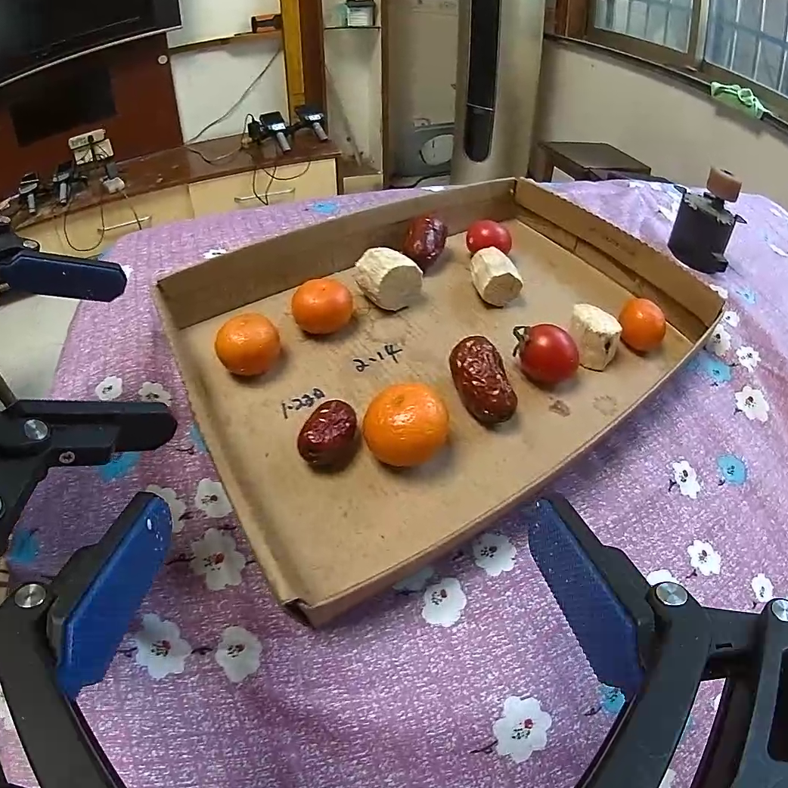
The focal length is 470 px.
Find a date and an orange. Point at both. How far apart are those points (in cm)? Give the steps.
Date: at (476, 362), depth ~ 21.3 cm
Orange: at (404, 424), depth ~ 18.4 cm
Difference across the image ~ 4.5 cm
Depth difference = 21.3 - 18.4 = 2.9 cm
Distance = sqrt(difference across the image**2 + depth difference**2) = sqrt(4.5**2 + 2.9**2) = 5.4 cm
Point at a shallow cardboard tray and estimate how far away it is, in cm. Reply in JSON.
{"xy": [333, 540], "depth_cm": 17.8}
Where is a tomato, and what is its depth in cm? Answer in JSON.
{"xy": [547, 352], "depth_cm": 21.7}
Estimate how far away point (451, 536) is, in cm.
14.3
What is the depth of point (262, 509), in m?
0.188
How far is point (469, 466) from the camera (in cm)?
20.0
